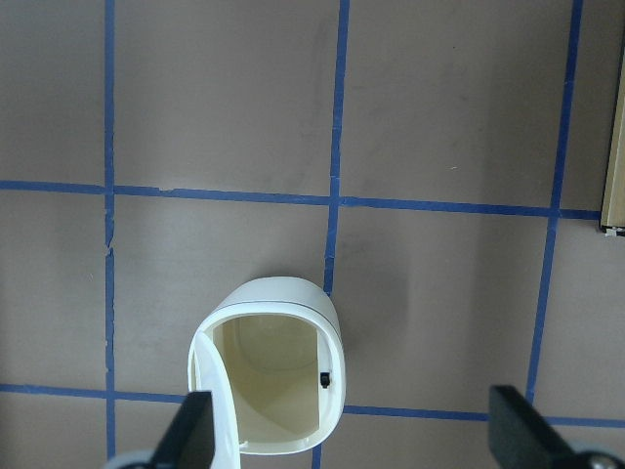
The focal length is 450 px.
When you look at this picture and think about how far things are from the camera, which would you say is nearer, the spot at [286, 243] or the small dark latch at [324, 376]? small dark latch at [324, 376]
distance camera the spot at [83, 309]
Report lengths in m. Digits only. 0.507
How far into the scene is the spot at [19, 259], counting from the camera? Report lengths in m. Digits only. 0.501
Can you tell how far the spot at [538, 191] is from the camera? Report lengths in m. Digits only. 0.476
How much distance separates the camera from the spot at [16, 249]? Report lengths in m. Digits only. 0.499
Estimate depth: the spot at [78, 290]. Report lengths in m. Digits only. 0.504
